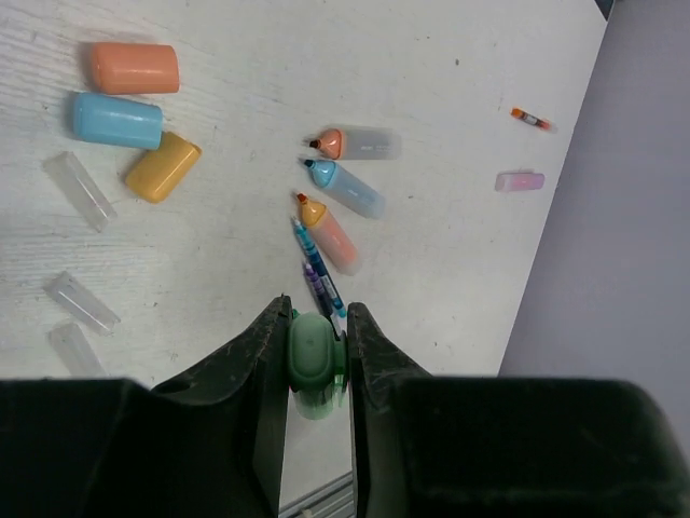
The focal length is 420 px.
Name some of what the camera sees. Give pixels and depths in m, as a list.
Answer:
- orange cap (134, 67): 0.209 m
- white table (216, 43): 0.251 m
- yellow cap (162, 166): 0.234 m
- blue cap (116, 119): 0.211 m
- green cap (313, 362): 0.119 m

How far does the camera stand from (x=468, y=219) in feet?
1.755

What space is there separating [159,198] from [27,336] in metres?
0.104

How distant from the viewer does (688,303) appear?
63.9 centimetres

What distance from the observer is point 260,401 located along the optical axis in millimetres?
87

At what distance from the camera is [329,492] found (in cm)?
51.0

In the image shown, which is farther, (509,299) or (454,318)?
(509,299)

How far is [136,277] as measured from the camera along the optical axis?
0.262 m

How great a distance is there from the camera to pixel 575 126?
73.1 centimetres

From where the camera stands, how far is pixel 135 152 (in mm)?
239

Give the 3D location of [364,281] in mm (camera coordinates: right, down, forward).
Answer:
(28, 18, 424)

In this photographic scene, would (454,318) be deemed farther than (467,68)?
Yes

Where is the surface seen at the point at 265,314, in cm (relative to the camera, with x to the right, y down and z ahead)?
(-2.1, 1.5, 12.7)

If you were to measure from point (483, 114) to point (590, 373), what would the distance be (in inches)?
20.60

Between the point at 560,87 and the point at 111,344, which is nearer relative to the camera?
the point at 111,344

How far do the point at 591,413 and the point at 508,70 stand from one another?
54.9 cm

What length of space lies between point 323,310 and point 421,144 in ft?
0.624

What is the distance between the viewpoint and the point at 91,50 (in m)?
0.209
